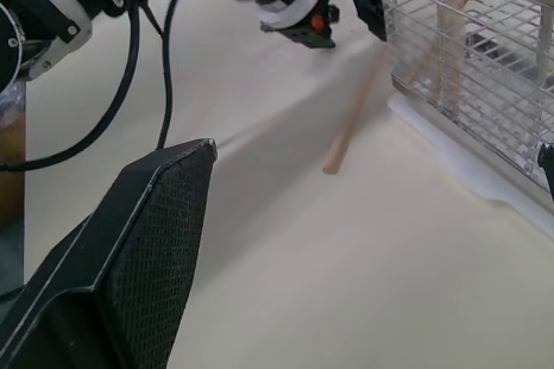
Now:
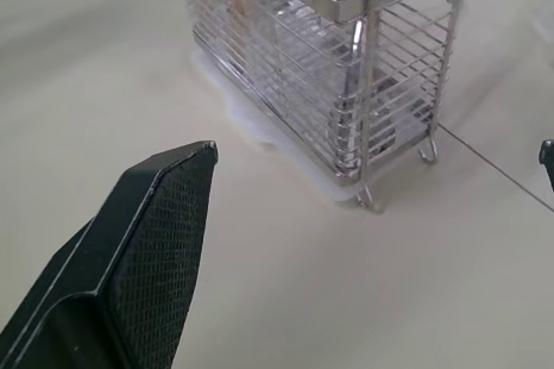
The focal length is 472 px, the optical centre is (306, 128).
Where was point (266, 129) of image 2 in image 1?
[494, 183]
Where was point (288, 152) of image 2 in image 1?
[527, 211]
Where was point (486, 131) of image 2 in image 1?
out of view
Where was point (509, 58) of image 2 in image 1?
out of view
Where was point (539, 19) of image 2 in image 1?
out of view
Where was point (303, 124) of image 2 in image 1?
out of view
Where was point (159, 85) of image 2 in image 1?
[359, 133]
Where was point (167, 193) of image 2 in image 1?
on the gripper
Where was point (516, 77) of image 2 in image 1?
out of view
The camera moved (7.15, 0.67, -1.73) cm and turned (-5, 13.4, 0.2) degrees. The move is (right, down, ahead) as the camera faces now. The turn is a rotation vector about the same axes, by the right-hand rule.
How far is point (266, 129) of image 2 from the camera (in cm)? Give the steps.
Same point in image 1: (494, 183)
Lens distortion: small
Corrected for the turn = (494, 183) rotated by (5, -13.4, -0.2) degrees = (374, 139)
Disparity in x = 374 - 266 = 108 px
Pixels from centre = 374 - 306 = 68 px
Depth = (focal length * move right - pixels from centre * move ahead) / disparity = (472 * 7.15 - 68 * (-1.73)) / 108 = (3374.8 - (-117.64)) / 108 = 3492.44 / 108 = 32.3 cm
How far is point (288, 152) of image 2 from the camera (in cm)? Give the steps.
Same point in image 1: (527, 211)
Lens distortion: small
Corrected for the turn = (527, 211) rotated by (5, -13.4, -0.2) degrees = (402, 164)
Disparity in x = 402 - 288 = 114 px
Pixels from centre = 402 - 306 = 96 px
Depth = (focal length * move right - pixels from centre * move ahead) / disparity = (472 * 7.15 - 96 * (-1.73)) / 114 = (3374.8 - (-166.08)) / 114 = 3540.88 / 114 = 31.1 cm
